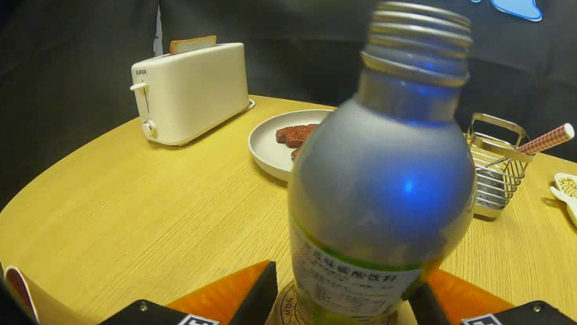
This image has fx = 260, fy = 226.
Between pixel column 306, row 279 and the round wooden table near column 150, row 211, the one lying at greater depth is the round wooden table near column 150, row 211.
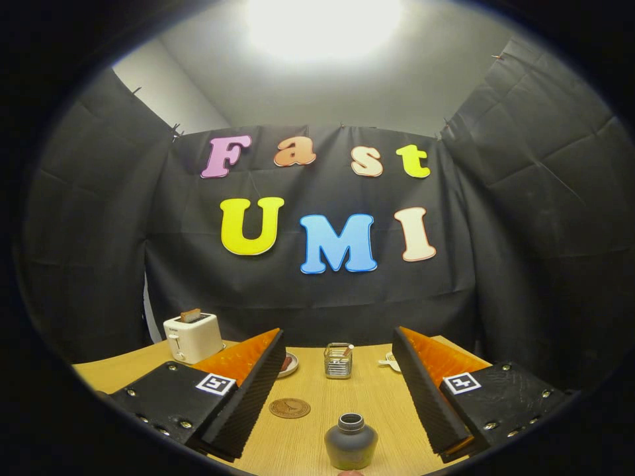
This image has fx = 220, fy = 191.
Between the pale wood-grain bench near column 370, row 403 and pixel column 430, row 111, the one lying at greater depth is pixel column 430, row 111.
